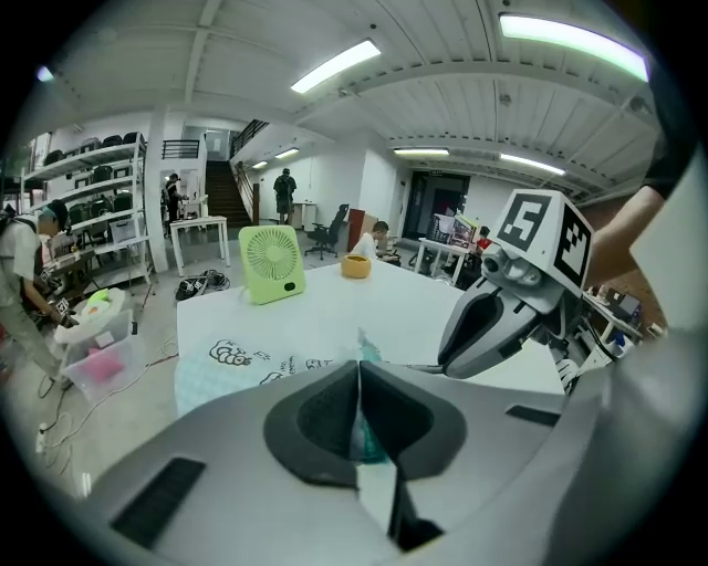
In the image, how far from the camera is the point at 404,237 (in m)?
5.303

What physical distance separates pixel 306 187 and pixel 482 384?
198.33 inches

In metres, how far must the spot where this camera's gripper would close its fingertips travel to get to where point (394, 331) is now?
0.207

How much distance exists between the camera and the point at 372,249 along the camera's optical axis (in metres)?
1.952

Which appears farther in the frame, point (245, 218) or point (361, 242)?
point (245, 218)

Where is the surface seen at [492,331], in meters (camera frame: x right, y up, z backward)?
(0.126, -0.044, -0.123)

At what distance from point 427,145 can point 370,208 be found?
74.95 inches

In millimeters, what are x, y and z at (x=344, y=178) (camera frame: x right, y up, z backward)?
(-228, 2385, -3432)

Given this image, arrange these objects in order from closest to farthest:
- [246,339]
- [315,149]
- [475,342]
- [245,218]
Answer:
1. [475,342]
2. [246,339]
3. [315,149]
4. [245,218]

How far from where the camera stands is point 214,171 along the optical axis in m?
3.580

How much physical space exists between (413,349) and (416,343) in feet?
0.065

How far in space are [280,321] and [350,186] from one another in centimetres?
384.7

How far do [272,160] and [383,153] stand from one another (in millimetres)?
3872

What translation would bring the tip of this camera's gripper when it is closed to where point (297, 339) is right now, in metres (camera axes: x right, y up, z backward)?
(-0.099, -0.037, -0.139)

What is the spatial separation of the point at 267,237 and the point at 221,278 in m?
1.981

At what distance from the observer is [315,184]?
154.55 inches

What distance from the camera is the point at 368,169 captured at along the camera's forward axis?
10.618 ft

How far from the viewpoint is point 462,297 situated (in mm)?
186

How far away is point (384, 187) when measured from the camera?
3.816 m

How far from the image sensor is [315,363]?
0.215 metres

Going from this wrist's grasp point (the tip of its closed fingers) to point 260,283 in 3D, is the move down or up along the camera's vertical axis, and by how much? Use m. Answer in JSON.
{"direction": "up", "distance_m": 0.052}

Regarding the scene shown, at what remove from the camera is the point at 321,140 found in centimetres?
333.2

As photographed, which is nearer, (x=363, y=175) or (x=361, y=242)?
(x=361, y=242)

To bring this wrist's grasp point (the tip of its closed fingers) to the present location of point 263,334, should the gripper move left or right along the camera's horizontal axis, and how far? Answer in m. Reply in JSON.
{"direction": "left", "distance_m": 0.155}

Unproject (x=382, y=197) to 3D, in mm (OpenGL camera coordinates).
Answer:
(694, 2163, -3901)

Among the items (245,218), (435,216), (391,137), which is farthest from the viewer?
(245,218)
